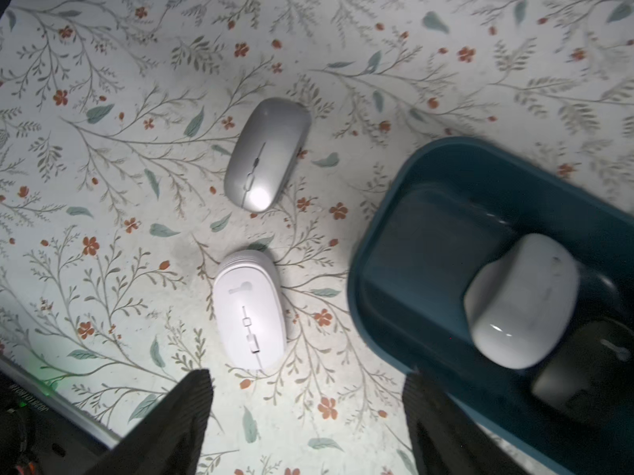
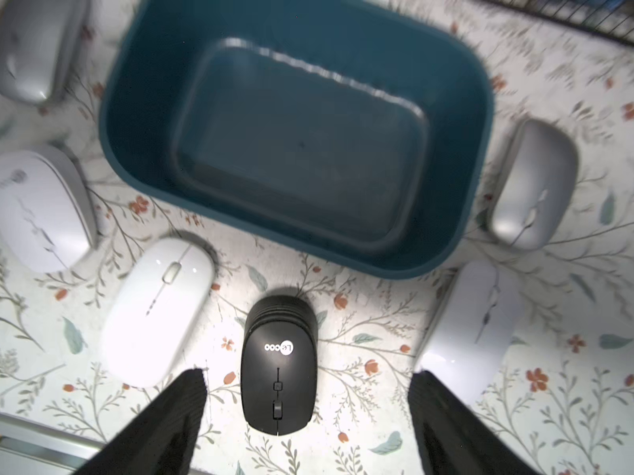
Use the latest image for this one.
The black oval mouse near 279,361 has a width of 0.053 m.
